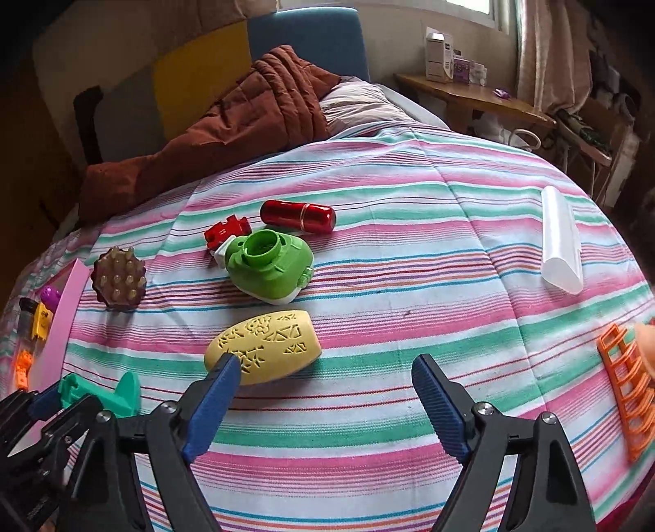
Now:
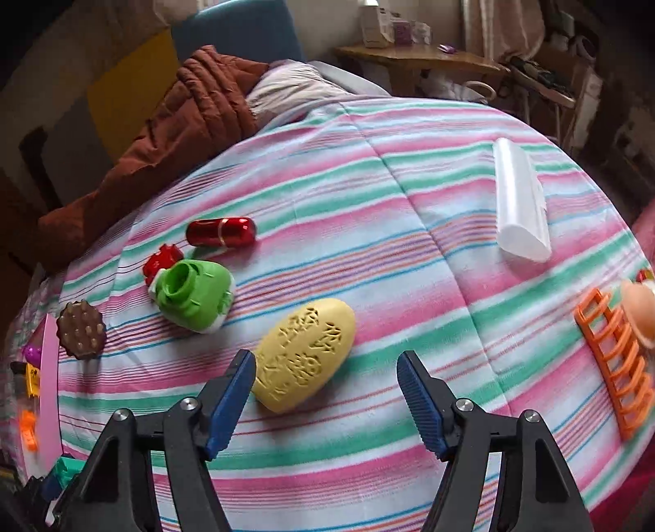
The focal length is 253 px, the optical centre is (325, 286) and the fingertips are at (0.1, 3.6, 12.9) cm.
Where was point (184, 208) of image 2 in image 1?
[255, 188]
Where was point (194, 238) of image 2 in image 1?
[268, 216]
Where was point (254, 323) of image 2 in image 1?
[328, 303]
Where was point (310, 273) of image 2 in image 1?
[385, 268]
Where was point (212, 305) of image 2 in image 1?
[295, 275]
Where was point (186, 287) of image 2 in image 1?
[271, 252]
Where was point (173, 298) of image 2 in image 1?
[252, 261]
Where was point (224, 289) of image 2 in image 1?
[306, 264]
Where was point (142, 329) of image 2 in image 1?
[192, 291]
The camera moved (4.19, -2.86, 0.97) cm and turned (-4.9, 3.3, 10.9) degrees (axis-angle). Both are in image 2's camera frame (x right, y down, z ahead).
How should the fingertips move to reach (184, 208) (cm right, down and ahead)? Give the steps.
Same point in image 1: (255, 188)
Lens distortion: too large to triangulate
Estimated depth ≈ 25.7 cm
Right of the camera ≈ -16.8 cm
Down from the camera ≈ -9.4 cm
From the fingertips = (right, down, depth) - fingertips = (-16.8, -9.4, 25.7) - (0.1, 3.6, 12.9) = (-16.9, -13.0, 12.8) cm
Between the fingers? no
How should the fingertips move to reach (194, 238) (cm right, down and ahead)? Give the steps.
Same point in image 1: (268, 216)
Lens distortion: too large to triangulate
Estimated depth ≈ 20.6 cm
Right of the camera ≈ -12.1 cm
Down from the camera ≈ -4.4 cm
From the fingertips = (right, down, depth) - fingertips = (-12.1, -4.4, 20.6) - (0.1, 3.6, 12.9) = (-12.2, -8.0, 7.7) cm
Between the fingers? no
